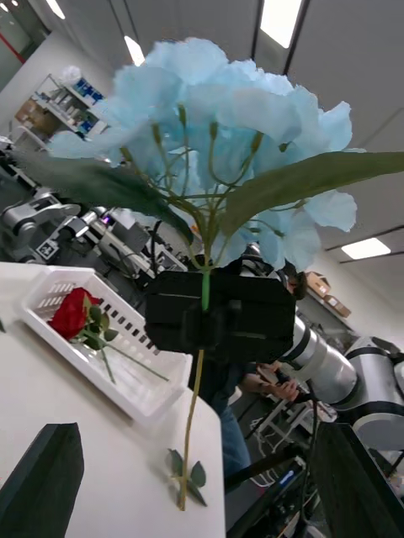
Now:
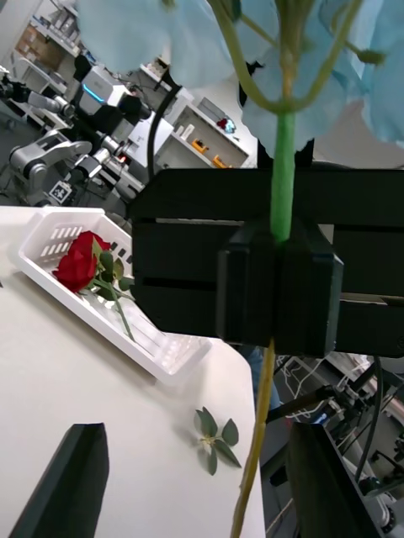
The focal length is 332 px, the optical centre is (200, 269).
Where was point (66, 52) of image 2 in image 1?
[62, 123]
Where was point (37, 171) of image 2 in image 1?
[27, 228]
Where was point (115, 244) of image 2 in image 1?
[102, 299]
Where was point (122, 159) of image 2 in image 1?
[106, 219]
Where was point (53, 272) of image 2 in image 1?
[48, 322]
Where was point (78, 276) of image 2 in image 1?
[70, 327]
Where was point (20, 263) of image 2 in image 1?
[22, 313]
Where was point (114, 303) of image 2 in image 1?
[99, 352]
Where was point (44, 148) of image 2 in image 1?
[35, 208]
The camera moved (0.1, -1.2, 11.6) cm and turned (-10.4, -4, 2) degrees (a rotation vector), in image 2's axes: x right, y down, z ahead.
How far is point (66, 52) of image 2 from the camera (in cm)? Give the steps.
In image 1: (62, 123)
Lens distortion: small
Corrected for the turn = (62, 123) rotated by (10.4, 4, -2) degrees = (70, 55)
Parallax in x = 70 - 66 = 4 px, too small to triangulate
Estimated depth ≈ 505.7 cm
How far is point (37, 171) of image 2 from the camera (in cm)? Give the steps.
In image 1: (27, 228)
Lens distortion: small
Corrected for the turn = (27, 228) rotated by (10.4, 4, -2) degrees = (47, 173)
Parallax in x = 47 - 37 = 10 px
Pixels from centre = 47 - 200 = -153 px
Depth = (focal length · move right - pixels from centre · move ahead) / parallax = (332 · 0.1 - (-153) · 11.6) / 10 = (33.2 - (-1774.8)) / 10 = 1808 / 10 = 180.8 cm
